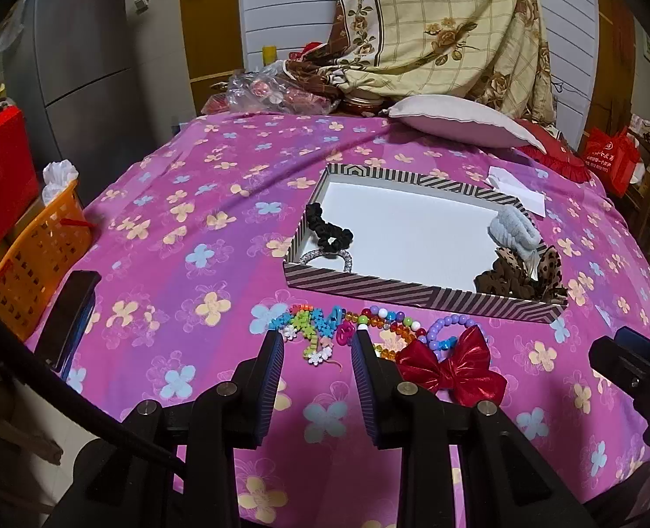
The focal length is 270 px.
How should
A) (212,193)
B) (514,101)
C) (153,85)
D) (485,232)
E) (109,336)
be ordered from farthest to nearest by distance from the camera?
1. (153,85)
2. (514,101)
3. (212,193)
4. (485,232)
5. (109,336)

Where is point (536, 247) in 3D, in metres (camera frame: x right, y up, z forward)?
(0.288, 0.024, 0.282)

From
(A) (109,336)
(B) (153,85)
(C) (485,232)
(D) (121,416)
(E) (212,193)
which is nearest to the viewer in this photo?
(D) (121,416)

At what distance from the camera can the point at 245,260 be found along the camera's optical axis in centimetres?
31.4

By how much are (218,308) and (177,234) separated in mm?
147

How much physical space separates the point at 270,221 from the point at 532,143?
0.65 m

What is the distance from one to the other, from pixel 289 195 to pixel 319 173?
0.281 ft

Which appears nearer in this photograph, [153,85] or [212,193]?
[212,193]

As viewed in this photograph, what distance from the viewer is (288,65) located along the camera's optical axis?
81.1 cm

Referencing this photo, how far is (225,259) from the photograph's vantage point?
0.32 meters

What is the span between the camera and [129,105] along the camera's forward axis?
0.88 metres

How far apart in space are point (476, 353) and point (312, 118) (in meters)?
0.73

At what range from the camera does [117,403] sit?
179 mm

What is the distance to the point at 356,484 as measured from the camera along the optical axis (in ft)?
0.50

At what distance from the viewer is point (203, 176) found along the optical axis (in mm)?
474

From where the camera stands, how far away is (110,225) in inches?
15.04

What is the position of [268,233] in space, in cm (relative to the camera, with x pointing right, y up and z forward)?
(-7.4, 4.1, 34.9)

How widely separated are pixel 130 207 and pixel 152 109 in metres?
1.34

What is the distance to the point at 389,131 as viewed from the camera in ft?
2.06

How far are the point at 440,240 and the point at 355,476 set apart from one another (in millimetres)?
293

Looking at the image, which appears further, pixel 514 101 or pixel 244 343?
pixel 514 101

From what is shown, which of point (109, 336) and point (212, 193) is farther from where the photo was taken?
point (212, 193)

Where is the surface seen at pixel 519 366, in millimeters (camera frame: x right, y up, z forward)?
(202, -104, 209)
